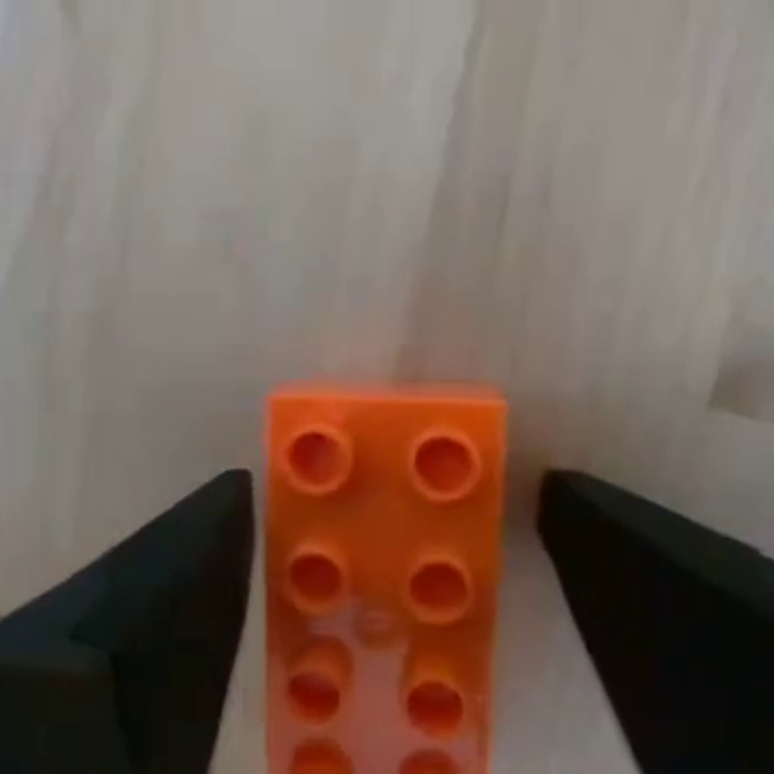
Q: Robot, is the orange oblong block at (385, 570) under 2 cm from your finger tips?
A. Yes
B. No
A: B
